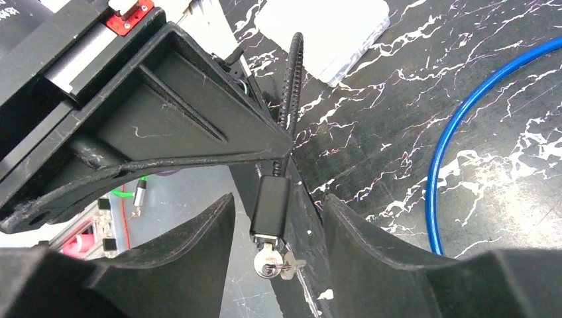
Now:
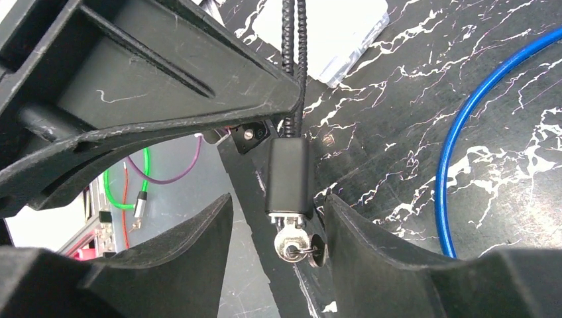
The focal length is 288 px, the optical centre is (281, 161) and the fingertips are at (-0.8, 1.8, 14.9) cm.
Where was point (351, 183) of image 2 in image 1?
[348, 180]
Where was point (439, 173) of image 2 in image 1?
[431, 174]
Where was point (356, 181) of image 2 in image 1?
[352, 179]
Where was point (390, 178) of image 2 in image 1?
[384, 177]
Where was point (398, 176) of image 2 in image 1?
[392, 175]
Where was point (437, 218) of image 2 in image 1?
[427, 216]
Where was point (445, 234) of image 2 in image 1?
[434, 231]
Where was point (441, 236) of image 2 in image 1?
[429, 233]
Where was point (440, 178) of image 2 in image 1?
[431, 179]
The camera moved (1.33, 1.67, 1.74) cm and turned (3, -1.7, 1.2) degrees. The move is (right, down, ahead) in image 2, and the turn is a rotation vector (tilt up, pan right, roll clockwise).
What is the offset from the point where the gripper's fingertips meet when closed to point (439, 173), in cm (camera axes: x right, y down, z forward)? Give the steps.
Same point in image 1: (431, 174)
Lens distortion: small
Without the rotation = (431, 174) rotated by (-3, 1.7, -1.2) degrees = (443, 186)
Parallax in y = 186 - 173 = 13 px
Pixels from centre = 186 - 161 = 25 px
Depth = (focal length * move down - pixels from centre * move ahead) / parallax = (288 * 1.67 - 25 * 1.74) / 13 = (480.96 - 43.5) / 13 = 437.46 / 13 = 33.7 cm
Right of the camera: about 18.7 cm
Down from the camera: about 1.4 cm
From the fingertips = (right, down, depth) - fingertips = (18.7, 1.4, 33.7) - (-0.8, 1.8, 14.9) = (19.5, -0.4, 18.8) cm
Between the fingers? no
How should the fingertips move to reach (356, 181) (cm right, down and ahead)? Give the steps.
Same point in image 1: (352, 179)
Lens distortion: small, but the parallax is too slight for a reliable depth
Depth by eye: about 39.2 cm
Right of the camera = (x - centre x) * depth / focal length = (356 - 281) * 39.2 / 288 = 10.2 cm
Down from the camera = (y - centre y) * depth / focal length = (181 - 161) * 39.2 / 288 = 2.7 cm
From the fingertips = (right, down, depth) - fingertips = (10.2, 2.7, 39.2) - (-0.8, 1.8, 14.9) = (11.0, 0.9, 24.3) cm
Between the fingers? no
